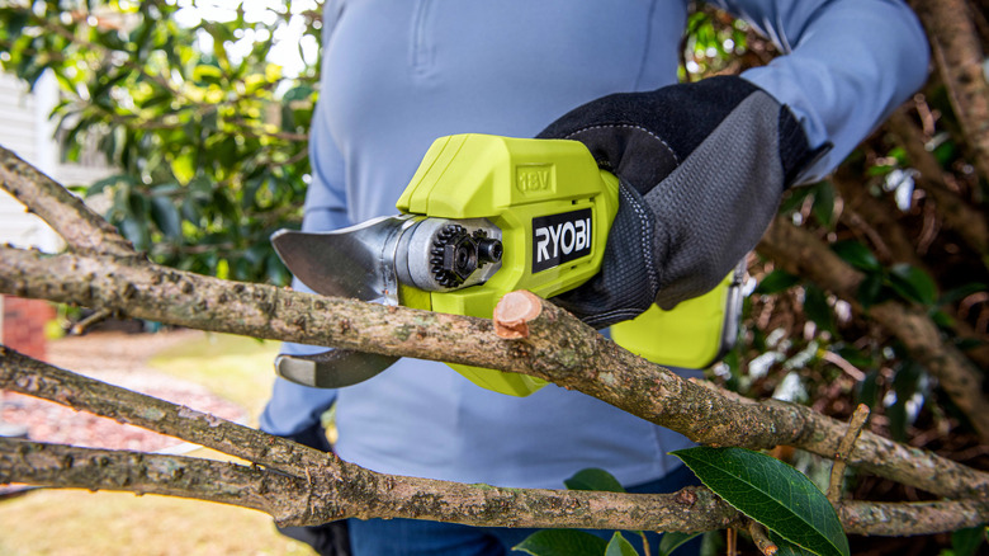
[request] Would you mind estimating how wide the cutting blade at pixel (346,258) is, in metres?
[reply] It's about 0.030m across.
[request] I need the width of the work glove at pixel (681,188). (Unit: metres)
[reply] About 0.124m across.
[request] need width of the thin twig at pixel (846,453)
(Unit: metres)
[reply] Around 0.006m, I'd say.
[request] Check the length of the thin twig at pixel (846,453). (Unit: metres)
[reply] 0.052m or so.
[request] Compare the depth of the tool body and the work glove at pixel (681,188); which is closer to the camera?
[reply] Should be the tool body.
